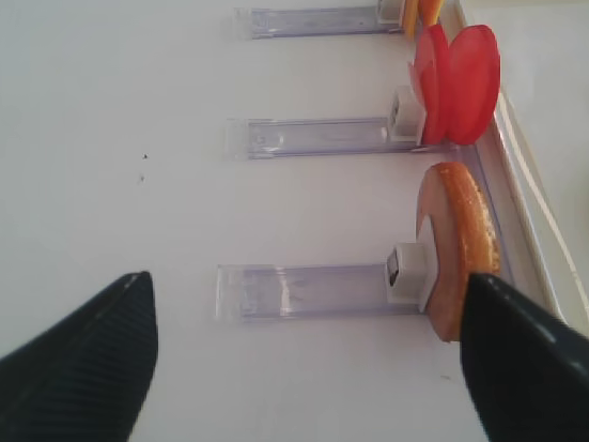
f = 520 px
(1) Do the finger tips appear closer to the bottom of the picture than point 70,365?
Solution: No.
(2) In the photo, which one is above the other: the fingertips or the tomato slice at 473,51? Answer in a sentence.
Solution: The tomato slice at 473,51 appears above the fingertips in the photo.
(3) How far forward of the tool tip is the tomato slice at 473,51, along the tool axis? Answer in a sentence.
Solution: Along where the gripper points, the separation between its tips and the tomato slice at 473,51 is 25.0 cm.
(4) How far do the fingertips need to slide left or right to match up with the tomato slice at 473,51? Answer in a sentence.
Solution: The horizontal offset in the image from the tool tip to the tomato slice at 473,51 is 11.3 cm to the right.
